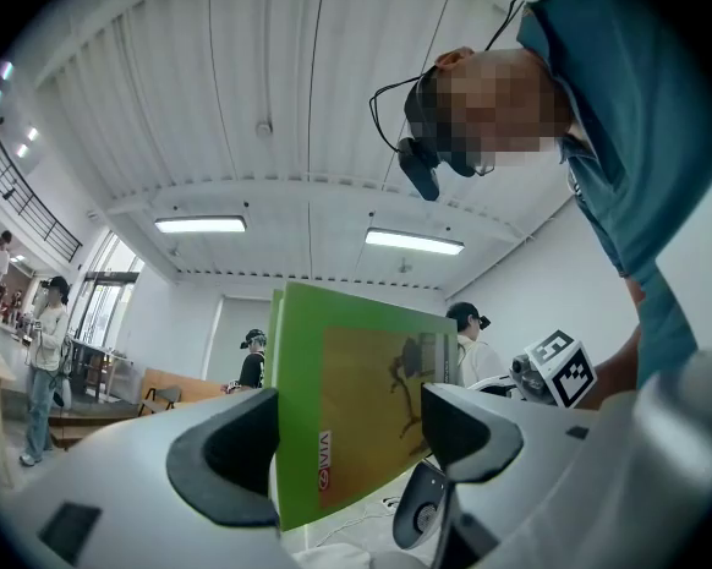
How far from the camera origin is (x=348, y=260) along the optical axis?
8.741 feet

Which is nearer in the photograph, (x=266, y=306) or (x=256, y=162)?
(x=256, y=162)

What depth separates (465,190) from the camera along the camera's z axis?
1.62 meters

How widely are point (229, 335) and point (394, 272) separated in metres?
2.96

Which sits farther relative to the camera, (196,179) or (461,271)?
(461,271)

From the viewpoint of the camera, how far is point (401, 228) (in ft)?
6.89

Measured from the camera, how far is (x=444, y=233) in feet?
7.00

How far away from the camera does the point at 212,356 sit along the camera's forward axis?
7.890 feet

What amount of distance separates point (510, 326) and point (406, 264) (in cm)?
168.8

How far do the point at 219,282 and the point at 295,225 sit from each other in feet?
6.57

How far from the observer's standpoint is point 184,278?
105.23 inches

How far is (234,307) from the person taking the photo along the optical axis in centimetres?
288.2

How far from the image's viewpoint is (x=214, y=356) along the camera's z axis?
7.943ft

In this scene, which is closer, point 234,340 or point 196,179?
point 196,179

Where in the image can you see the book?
(348, 406)

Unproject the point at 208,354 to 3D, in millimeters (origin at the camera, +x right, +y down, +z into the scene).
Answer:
(-2384, 1117, 2380)

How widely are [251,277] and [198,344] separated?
144.9 cm

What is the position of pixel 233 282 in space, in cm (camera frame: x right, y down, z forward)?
(-216.5, -5.8, 289.0)
